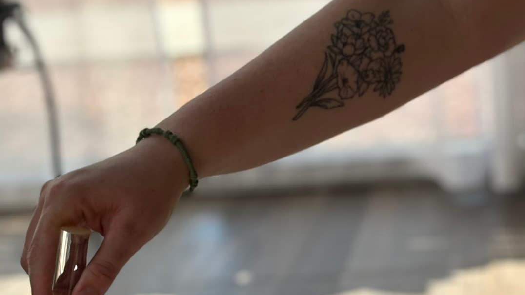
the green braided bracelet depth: 1.4 m.
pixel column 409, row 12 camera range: 1.5 m.
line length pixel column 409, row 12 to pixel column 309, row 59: 0.1 m.
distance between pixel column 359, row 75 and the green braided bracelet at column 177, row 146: 0.2 m.
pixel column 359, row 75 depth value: 1.5 m.
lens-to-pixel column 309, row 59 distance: 1.5 m.
